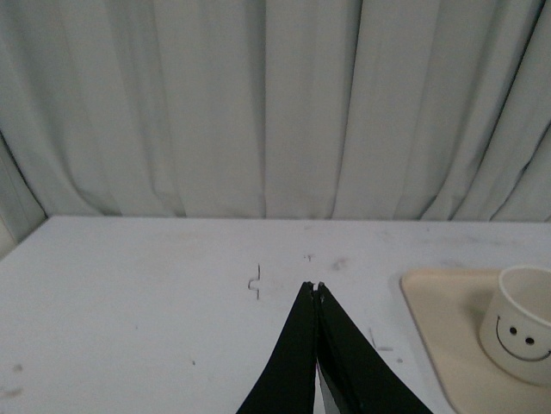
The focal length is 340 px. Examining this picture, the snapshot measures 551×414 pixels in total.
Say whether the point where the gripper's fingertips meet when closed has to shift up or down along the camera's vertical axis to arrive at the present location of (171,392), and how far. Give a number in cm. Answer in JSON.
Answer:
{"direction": "down", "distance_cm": 15.9}

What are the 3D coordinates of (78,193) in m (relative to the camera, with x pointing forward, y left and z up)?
(0.597, 0.344, 0.032)

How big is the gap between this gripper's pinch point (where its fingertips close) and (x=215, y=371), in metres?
0.309

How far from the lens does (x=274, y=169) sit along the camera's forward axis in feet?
1.778

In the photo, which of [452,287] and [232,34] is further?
[452,287]

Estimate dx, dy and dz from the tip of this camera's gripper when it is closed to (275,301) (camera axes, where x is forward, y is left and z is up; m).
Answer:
(0.349, 0.008, -0.096)

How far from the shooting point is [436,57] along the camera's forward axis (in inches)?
17.81

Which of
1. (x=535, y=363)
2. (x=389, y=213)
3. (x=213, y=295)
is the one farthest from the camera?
(x=389, y=213)

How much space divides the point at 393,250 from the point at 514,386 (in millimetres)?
237

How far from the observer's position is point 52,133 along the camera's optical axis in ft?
1.712

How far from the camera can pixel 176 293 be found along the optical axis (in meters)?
0.462

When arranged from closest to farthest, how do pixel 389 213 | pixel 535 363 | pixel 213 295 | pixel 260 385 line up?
pixel 260 385, pixel 535 363, pixel 213 295, pixel 389 213

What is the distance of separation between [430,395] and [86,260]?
493 millimetres

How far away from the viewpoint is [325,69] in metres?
0.450

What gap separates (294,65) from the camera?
447 millimetres

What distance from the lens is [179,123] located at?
49.9 centimetres

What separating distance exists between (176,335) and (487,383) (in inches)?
13.30

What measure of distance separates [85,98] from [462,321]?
0.582 meters

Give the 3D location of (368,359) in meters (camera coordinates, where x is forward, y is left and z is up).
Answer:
(0.070, -0.019, -0.030)

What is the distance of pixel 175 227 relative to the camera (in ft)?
1.962

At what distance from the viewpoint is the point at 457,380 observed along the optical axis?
350mm

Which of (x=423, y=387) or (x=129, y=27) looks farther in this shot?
(x=129, y=27)

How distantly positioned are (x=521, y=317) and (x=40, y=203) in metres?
0.721

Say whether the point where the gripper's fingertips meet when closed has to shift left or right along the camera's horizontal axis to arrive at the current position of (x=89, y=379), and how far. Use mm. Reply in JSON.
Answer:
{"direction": "left", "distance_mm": 203}

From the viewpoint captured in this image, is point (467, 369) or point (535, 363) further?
point (467, 369)

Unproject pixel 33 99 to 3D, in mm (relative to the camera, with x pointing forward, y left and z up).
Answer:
(486, 346, 160)

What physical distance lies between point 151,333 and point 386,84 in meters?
0.437
